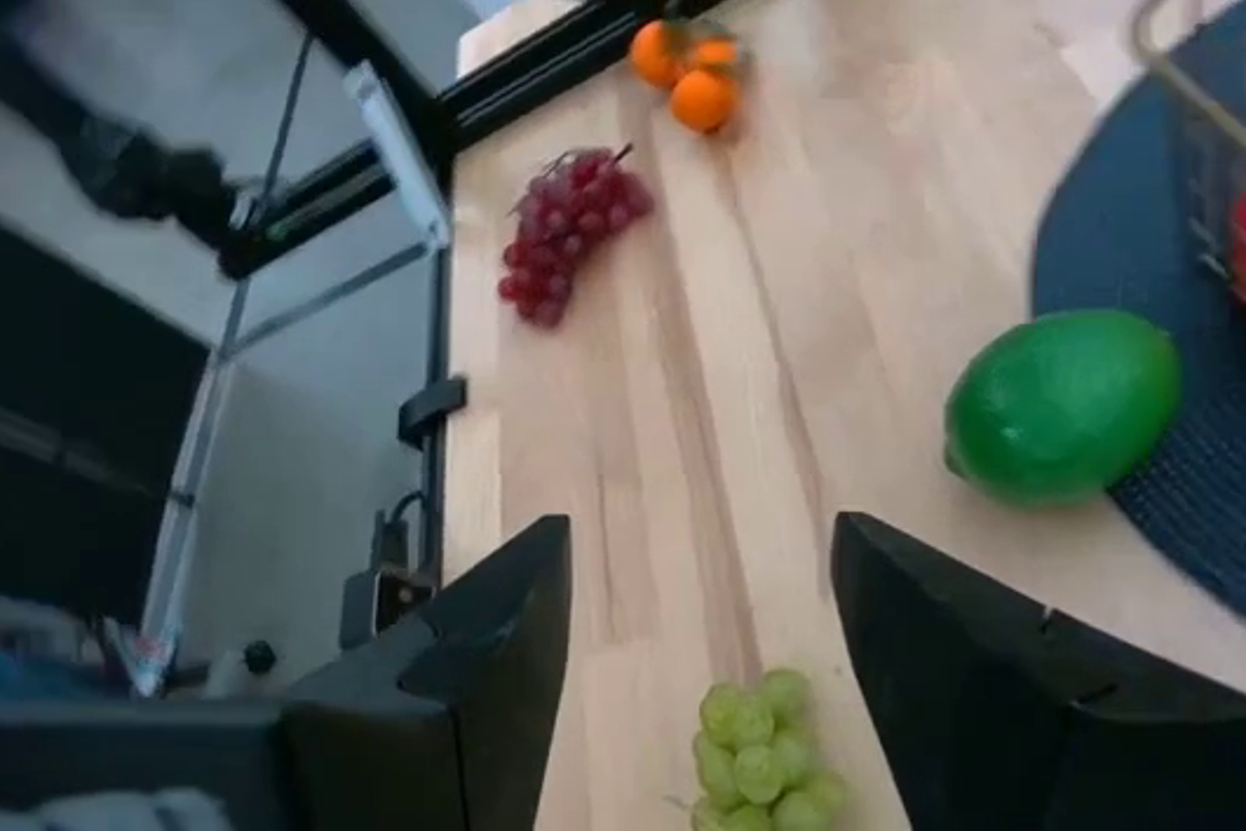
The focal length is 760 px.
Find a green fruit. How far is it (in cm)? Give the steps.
Location: (1064, 397)
Edges: (1061, 313), (1061, 503)
Apparent span = 503 - 313 = 190 px
Actual span ≈ 7.1 cm
Distance from the camera = focal length × actual span / apparent span = 760 × 7.1 / 190 = 28.4 cm
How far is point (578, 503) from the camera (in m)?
0.429
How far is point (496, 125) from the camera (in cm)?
65.1
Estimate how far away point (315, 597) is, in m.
1.723
